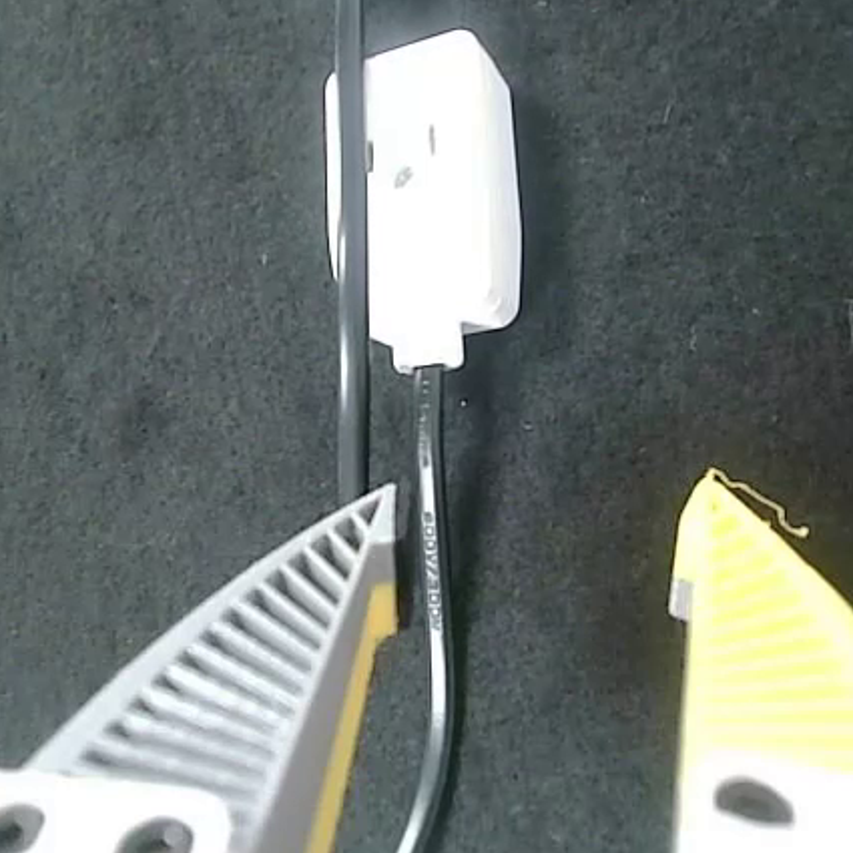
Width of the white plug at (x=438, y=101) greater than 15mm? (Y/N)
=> Y.
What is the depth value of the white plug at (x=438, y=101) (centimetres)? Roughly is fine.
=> 15cm.
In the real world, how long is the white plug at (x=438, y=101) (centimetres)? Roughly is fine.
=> 6cm.
